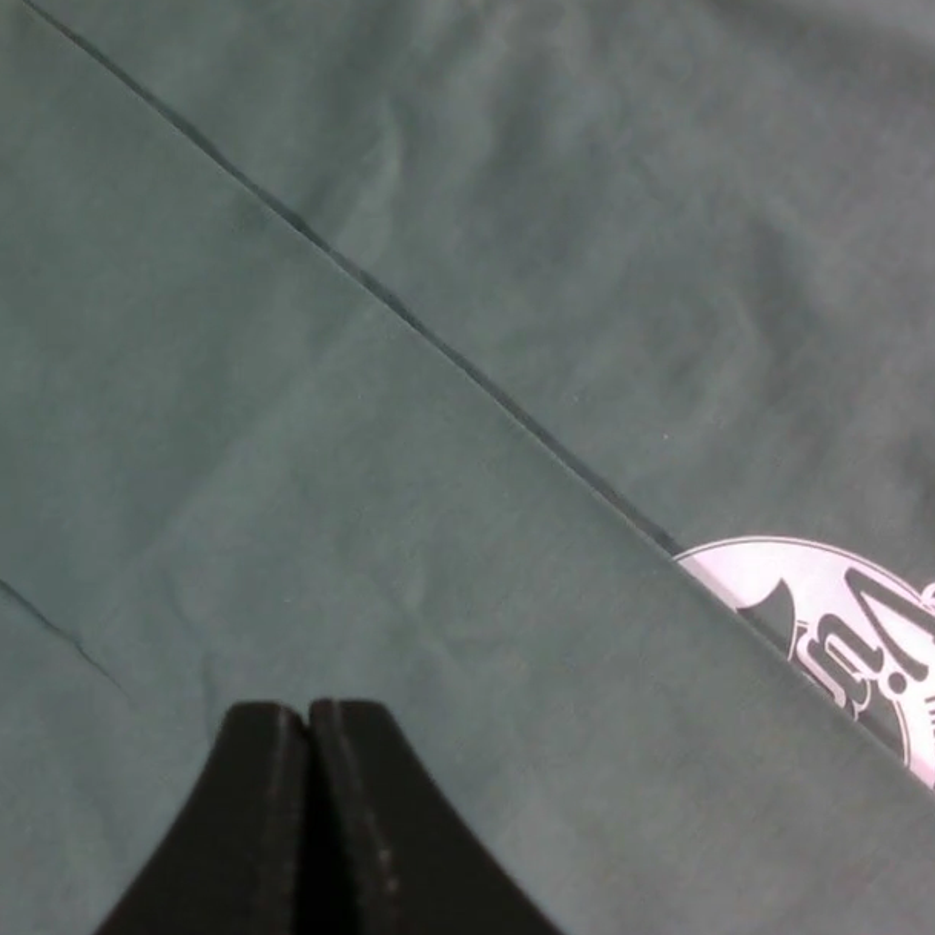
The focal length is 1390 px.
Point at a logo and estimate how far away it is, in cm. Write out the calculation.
Pixel: (863, 630)
Edges: (831, 696), (933, 582)
Apparent size = sqrt((933 - 831)^2 + (696 - 582)^2) = 153 px
True size ≈ 3.2 cm
Depth = focal length * true size / apparent size = 1390 * 3.2 / 153 = 29.1 cm
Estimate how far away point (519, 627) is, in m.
0.298
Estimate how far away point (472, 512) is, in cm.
30.4
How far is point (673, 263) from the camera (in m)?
0.309
